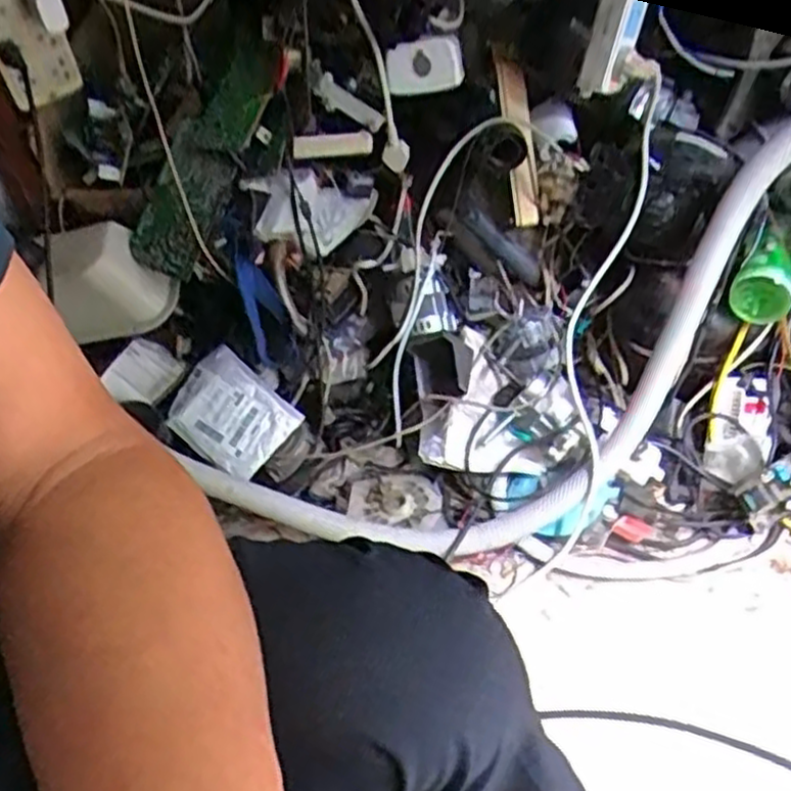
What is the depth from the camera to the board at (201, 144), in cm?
91.4
